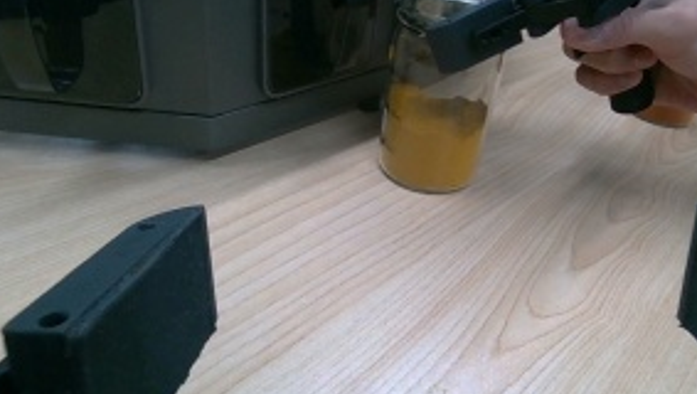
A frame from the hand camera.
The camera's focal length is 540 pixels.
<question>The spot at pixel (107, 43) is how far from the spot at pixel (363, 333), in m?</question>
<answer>Roughly 0.20 m.</answer>
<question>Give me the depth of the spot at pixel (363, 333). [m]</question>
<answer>Roughly 0.24 m.</answer>
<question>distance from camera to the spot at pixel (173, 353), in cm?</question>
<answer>Roughly 8 cm.</answer>
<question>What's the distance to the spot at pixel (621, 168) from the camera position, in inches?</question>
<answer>Roughly 15 in.</answer>
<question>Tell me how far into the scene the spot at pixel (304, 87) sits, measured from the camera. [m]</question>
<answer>Roughly 0.36 m.</answer>
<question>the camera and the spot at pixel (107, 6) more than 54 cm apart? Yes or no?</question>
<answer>No.</answer>
